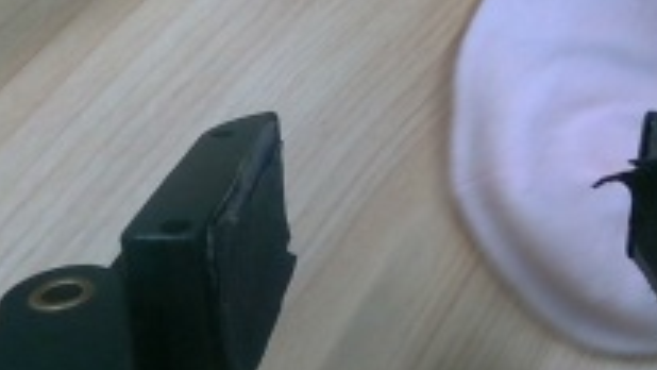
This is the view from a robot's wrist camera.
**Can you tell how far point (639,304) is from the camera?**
12.8cm

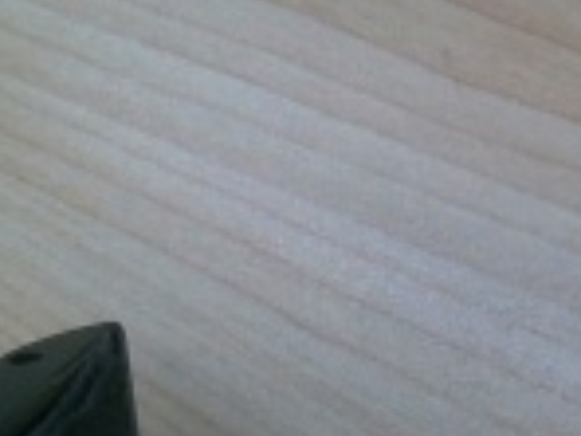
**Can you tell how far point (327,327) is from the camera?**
10.7cm

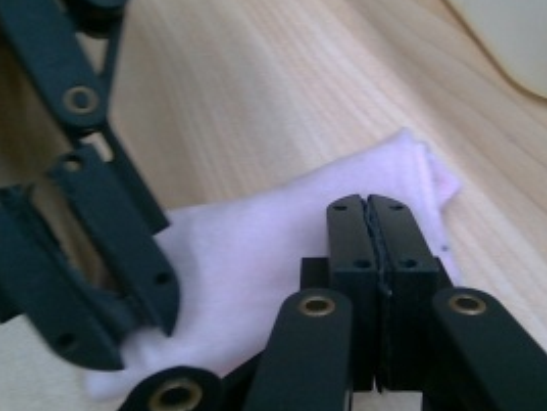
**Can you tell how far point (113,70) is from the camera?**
9.6cm

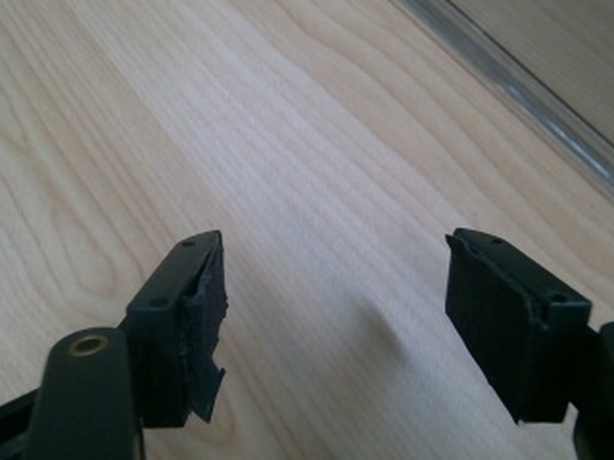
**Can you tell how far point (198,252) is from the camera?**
8.4cm

